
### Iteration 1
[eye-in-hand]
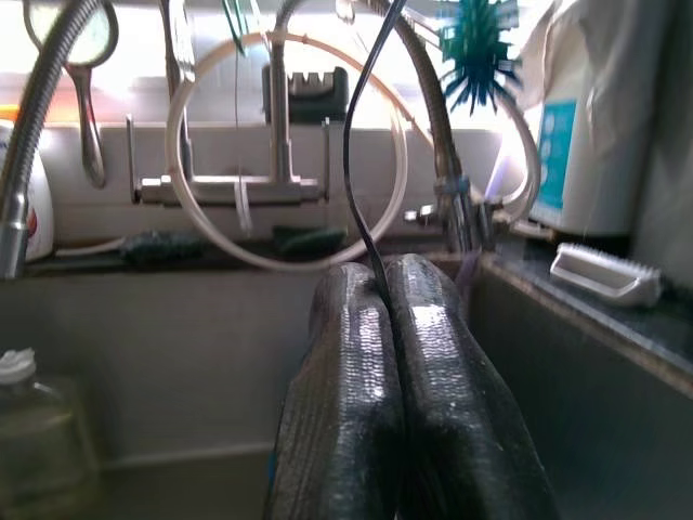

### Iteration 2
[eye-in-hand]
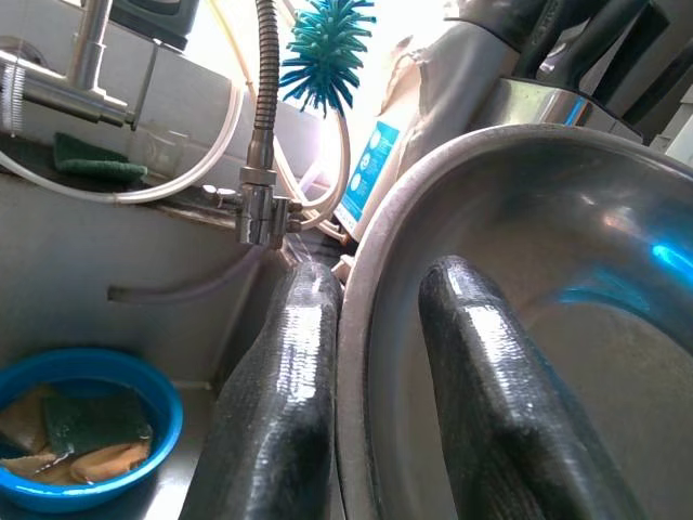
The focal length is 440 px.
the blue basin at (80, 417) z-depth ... 39.5 centimetres
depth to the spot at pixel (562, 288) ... 16.5 centimetres
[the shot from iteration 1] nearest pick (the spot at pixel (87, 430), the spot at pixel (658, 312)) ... the spot at pixel (658, 312)
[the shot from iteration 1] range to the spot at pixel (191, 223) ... 42.4 centimetres
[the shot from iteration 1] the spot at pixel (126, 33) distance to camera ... 41.8 centimetres
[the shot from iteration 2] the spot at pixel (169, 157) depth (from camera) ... 42.2 centimetres
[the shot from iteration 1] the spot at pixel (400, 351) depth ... 6.7 centimetres
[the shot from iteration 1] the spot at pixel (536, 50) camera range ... 40.4 centimetres
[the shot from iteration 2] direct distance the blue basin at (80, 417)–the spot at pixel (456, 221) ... 41.9 centimetres
